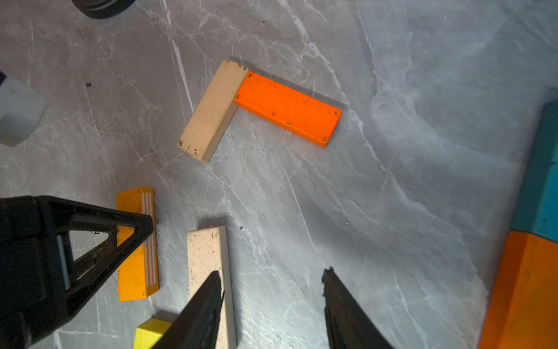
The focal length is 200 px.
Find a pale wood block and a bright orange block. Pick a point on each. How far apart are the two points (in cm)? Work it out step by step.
Pale wood block: at (216, 109), depth ≈ 17.4 cm
Bright orange block: at (285, 107), depth ≈ 16.3 cm
Offset across the image ≈ 6.1 cm
Depth offset = 17.4 − 16.3 = 1.1 cm
Straight-line distance = √(offset across the image² + depth offset²) = √(6.1² + 1.1²) = 6.2 cm
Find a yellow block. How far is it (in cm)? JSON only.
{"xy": [150, 331], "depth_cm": 15.5}
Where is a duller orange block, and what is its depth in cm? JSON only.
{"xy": [138, 274], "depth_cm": 16.5}
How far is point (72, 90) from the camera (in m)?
0.23
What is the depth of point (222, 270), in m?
0.15
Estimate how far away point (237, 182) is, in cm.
17.4
